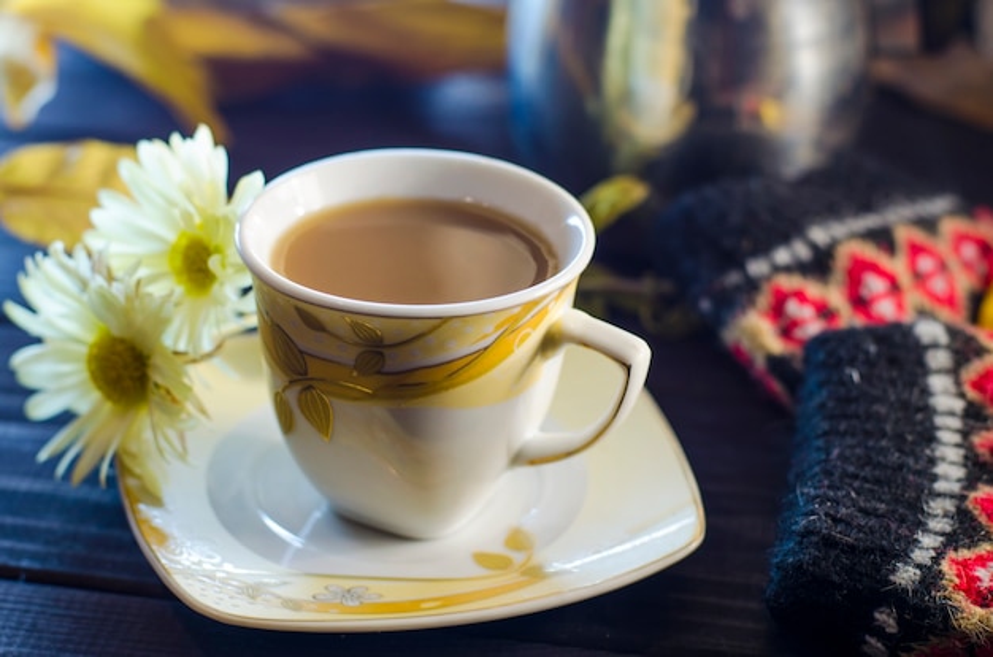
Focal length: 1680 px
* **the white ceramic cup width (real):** 8.6cm.
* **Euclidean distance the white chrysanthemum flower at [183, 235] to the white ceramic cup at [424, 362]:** 8.4cm.
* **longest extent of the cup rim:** 7.9cm.
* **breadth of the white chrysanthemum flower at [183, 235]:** 5.4cm.
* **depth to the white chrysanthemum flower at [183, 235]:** 41.6cm.
